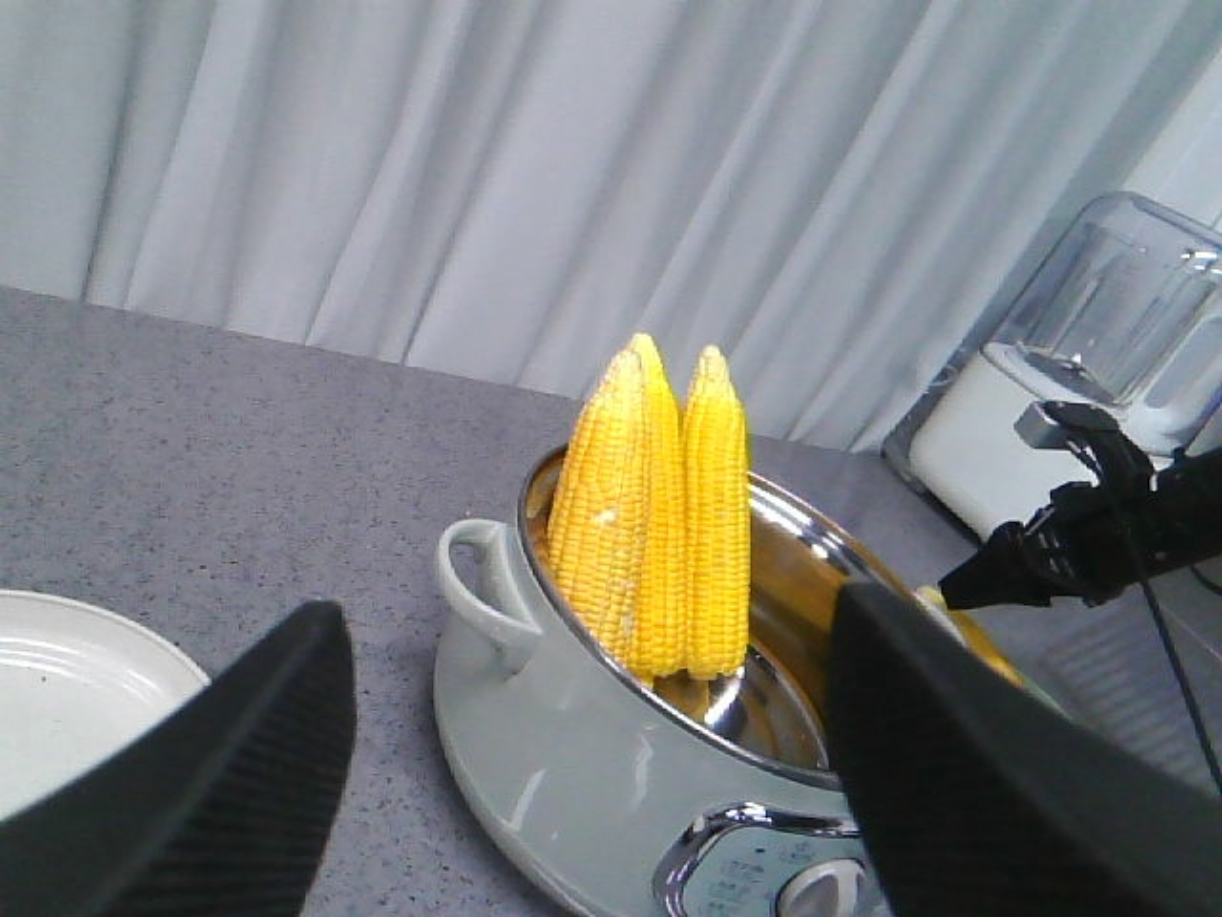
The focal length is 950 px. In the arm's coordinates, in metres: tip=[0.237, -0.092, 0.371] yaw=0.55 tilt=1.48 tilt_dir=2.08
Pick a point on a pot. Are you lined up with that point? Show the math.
Pot: pixel (571, 763)
Spot straight below the gripper: below the image
Error right in the image ≈ 0.078 m
Error up in the image ≈ 0.181 m
Image right, in the arm's axes = (cos(yaw), sin(yaw)) = (cos(0.55), sin(0.55)) = (0.853, 0.523)
Image up, in the arm's axes = (-sin(yaw), cos(yaw)) = (-0.523, 0.853)
Move = error right * image right + error up * image up = 0.078 * (0.853, 0.523) + 0.181 * (-0.523, 0.853) = (-0.028, 0.195) m
Target = tip + move = (0.237, -0.092) + (-0.028, 0.195) = (0.209, 0.103) m
Distance to move = sqrt((-0.028)^2 + 0.195^2) = 0.197 m
Lined up (within 0.02 m)? 0.197 >= 0.02, so no
